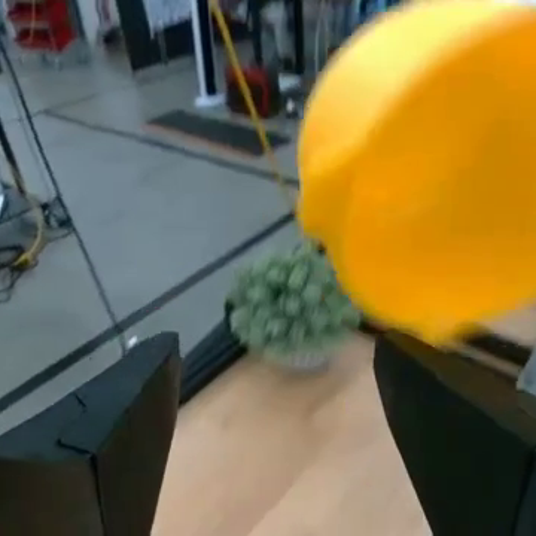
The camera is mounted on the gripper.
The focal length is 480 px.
Projected onto the approach axis, the distance from the fingertips to the yellow scoop-like cup comes to 1 cm.
From the wrist cam's viewpoint, getting the tool on the yellow scoop-like cup means going up.
The left/right gap between the gripper fingers and the yellow scoop-like cup measures 5 cm right.
